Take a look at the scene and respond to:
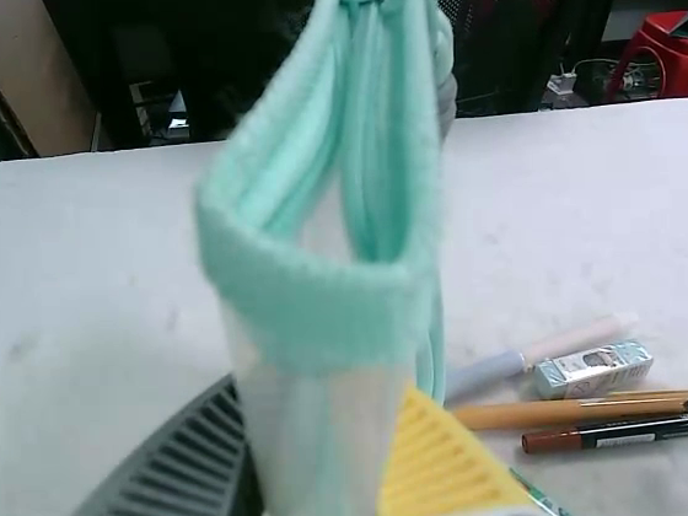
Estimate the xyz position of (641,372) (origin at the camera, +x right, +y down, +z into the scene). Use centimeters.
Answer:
(15.2, 5.9, 28.8)

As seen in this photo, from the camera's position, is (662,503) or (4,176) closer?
(662,503)

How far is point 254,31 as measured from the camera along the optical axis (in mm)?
544

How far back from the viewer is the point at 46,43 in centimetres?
109.6

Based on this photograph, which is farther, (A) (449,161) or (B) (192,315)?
(A) (449,161)

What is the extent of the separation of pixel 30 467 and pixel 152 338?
0.277ft

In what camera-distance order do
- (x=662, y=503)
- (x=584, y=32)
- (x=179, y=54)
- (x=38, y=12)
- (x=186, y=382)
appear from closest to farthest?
1. (x=662, y=503)
2. (x=186, y=382)
3. (x=179, y=54)
4. (x=38, y=12)
5. (x=584, y=32)

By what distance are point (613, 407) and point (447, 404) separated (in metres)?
0.077

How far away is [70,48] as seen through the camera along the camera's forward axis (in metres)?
1.218

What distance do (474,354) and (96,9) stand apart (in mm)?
1356

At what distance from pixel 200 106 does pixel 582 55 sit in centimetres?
172.2

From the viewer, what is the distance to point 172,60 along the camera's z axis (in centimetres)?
58.9

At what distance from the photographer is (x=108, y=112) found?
135.7 centimetres

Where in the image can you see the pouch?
(336, 236)

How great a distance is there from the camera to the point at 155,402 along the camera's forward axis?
0.280 metres

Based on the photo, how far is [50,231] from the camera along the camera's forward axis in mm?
380

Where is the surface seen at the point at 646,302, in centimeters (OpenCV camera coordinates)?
(17.8, 2.6, 33.1)

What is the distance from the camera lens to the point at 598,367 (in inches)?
10.99
